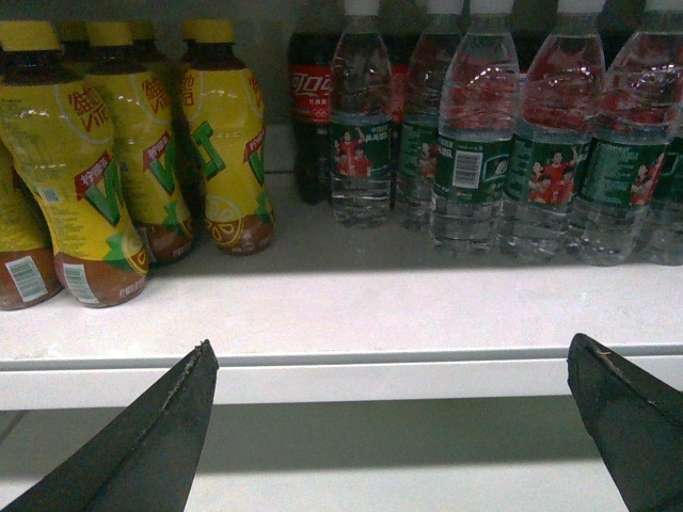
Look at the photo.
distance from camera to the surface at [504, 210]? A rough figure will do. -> 16 inches from the camera.
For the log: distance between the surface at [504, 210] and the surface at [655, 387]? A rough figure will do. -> It's about 14 inches.
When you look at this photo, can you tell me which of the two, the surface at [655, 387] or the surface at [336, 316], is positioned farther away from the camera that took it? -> It would be the surface at [336, 316].
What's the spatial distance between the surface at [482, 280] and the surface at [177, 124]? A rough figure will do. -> About 12 inches apart.
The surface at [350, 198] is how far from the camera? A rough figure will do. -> 18 inches from the camera.
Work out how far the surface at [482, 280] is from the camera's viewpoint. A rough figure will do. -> The depth is 15 inches.
